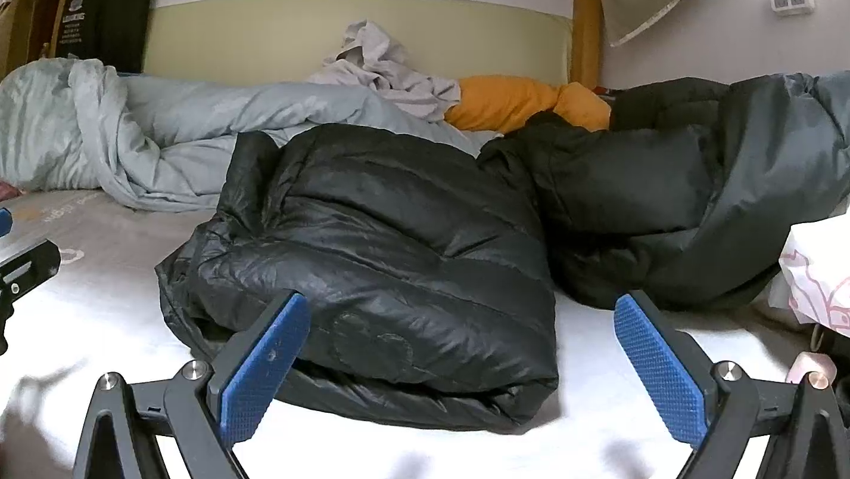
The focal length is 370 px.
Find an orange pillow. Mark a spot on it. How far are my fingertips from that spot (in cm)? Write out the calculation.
Where the fingertips would meet: pixel (466, 287), depth ≈ 12.9 cm
Orange pillow: pixel (495, 101), depth ≈ 91.7 cm
Forward = object depth - fingertip depth = 91.7 - 12.9 = 78.8 cm
Right of the fingertips ≈ 8.1 cm
Down from the fingertips ≈ -25.1 cm
Straight-line distance = sqrt(forward^2 + right^2 + down^2) = sqrt(78.8^2 + 8.1^2 + (-25.1)^2) = 83.1 cm
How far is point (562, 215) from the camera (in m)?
0.316
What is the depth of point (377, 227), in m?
0.217
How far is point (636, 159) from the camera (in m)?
0.293
